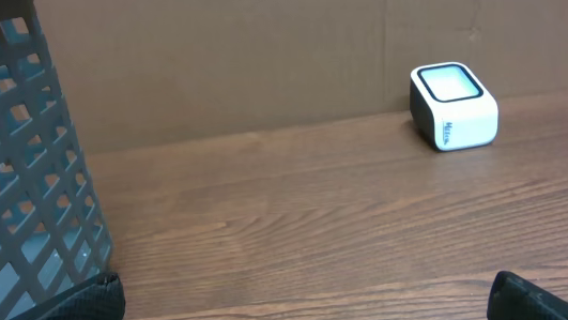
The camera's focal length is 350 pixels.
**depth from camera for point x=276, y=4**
55.4 centimeters.

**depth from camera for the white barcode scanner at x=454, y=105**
45.8 centimeters.

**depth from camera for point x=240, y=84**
61.2 centimeters.

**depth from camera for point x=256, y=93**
61.9 centimeters.

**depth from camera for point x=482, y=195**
38.2 centimeters.

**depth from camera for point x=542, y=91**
60.8 centimeters.

